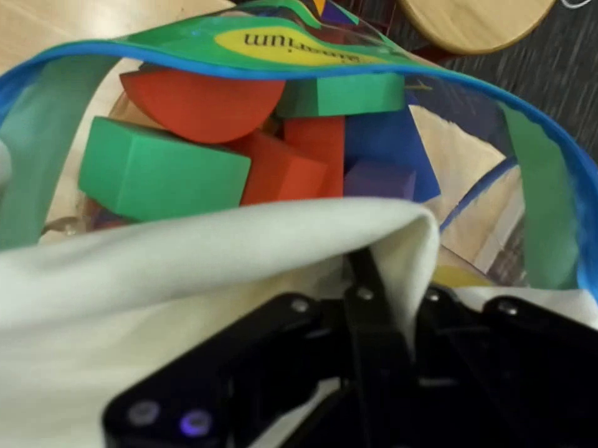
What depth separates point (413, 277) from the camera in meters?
0.135

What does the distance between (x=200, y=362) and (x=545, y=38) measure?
183.0cm

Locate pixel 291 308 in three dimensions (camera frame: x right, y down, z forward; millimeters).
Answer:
(-2, 22, 116)

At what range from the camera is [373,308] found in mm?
120

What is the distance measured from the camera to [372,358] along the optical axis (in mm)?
93

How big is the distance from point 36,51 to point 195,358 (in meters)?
0.401

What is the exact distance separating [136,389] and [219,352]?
0.061ft

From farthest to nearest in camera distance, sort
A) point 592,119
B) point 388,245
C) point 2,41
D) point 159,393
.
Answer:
point 592,119, point 2,41, point 388,245, point 159,393

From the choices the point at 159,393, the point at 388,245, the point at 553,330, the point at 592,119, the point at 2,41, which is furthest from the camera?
the point at 592,119

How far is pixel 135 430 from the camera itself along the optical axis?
0.078 meters

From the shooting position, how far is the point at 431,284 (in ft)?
0.446

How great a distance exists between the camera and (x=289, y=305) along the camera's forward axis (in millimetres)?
117

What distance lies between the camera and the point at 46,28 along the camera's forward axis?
38.9 cm

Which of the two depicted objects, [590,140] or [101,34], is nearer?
[101,34]

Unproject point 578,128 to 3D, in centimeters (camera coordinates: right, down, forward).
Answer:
(102.5, -35.1, 169.8)

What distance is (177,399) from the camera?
0.086 metres

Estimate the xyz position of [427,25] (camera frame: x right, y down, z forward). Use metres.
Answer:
(0.221, -0.342, 0.789)

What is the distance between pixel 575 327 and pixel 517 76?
1706 mm

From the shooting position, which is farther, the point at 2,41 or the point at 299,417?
the point at 2,41

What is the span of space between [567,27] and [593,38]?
0.386 feet

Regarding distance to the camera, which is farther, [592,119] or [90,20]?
[592,119]

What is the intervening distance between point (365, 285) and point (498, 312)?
0.035m

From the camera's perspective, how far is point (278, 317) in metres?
0.113
